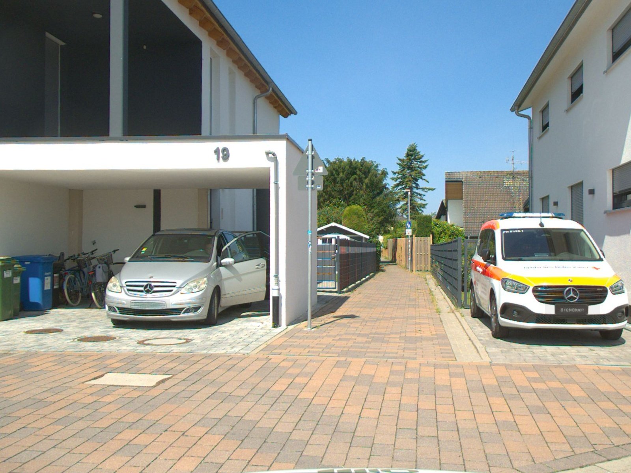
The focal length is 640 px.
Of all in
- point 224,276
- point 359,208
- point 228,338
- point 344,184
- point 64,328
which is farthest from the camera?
point 344,184

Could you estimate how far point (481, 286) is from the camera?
10.9 m

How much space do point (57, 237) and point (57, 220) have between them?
0.36 meters

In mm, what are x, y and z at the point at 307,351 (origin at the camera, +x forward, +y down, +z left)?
(8099, 1394, 106)

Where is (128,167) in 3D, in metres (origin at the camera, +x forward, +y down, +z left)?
(11.02, -1.14, 3.20)

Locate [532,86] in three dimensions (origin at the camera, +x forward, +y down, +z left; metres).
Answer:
(18.42, -4.19, -6.36)

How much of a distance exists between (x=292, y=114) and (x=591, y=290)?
18.2 meters

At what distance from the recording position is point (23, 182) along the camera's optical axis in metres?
13.5

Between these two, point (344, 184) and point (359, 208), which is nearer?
point (359, 208)

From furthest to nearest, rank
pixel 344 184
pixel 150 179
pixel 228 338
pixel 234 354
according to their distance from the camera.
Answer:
1. pixel 344 184
2. pixel 150 179
3. pixel 228 338
4. pixel 234 354

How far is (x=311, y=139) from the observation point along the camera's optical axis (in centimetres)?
1031

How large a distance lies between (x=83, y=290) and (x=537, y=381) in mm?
10551

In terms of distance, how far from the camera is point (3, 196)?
42.2ft

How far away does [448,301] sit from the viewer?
15944mm

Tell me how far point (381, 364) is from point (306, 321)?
4177 millimetres

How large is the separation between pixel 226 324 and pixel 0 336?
3385mm

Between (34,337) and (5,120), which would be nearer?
(34,337)

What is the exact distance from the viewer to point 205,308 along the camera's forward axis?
10.2 metres

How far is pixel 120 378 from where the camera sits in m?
6.70

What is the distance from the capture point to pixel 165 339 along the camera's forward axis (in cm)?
927

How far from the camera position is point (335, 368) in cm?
717

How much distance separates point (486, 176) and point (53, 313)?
5240 centimetres

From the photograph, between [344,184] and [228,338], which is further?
[344,184]
